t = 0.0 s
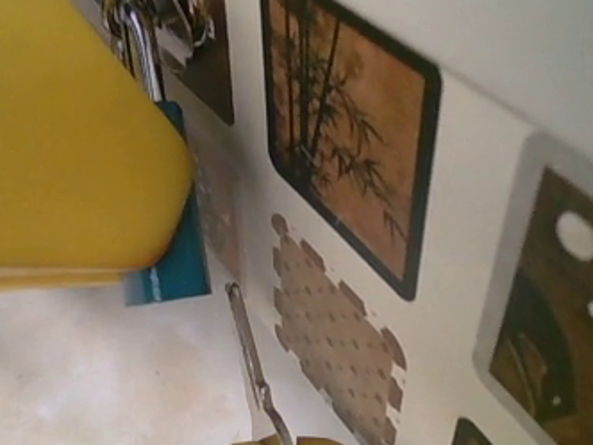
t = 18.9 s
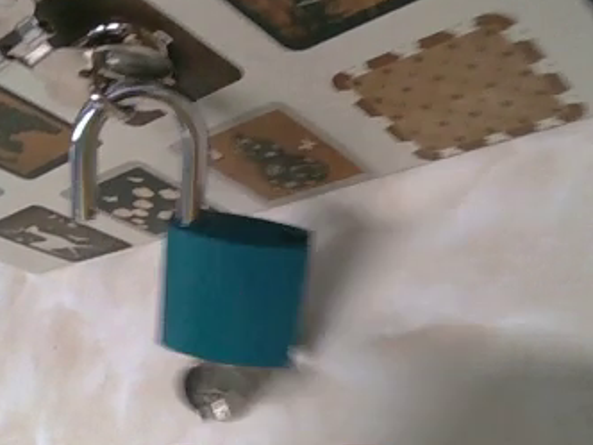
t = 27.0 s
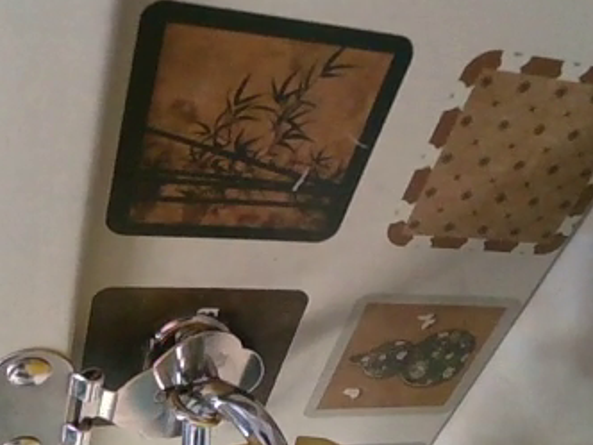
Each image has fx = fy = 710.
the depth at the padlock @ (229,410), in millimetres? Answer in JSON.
{"estimate_mm": 90}
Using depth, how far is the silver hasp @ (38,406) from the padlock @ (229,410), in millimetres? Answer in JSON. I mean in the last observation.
{"estimate_mm": 25}
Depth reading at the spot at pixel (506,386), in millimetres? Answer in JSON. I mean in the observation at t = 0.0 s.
{"estimate_mm": 63}
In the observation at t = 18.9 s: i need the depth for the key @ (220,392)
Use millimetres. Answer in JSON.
{"estimate_mm": 134}
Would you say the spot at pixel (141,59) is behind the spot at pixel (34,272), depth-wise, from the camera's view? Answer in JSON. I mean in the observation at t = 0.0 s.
{"estimate": true}
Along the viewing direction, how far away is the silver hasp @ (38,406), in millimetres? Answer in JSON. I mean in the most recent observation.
{"estimate_mm": 90}
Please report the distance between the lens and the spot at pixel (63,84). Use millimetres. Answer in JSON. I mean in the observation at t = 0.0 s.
{"estimate_mm": 65}
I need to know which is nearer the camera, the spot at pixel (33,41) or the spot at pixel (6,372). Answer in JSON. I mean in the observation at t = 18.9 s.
{"estimate": "spot at pixel (33,41)"}
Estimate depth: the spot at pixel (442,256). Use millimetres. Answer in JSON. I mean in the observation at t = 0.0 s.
{"estimate_mm": 63}
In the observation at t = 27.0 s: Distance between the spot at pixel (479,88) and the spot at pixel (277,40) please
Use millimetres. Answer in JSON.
{"estimate_mm": 26}
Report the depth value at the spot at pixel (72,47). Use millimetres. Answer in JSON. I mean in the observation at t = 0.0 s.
{"estimate_mm": 65}
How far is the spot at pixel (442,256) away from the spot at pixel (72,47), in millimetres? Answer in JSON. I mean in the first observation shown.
{"estimate_mm": 39}
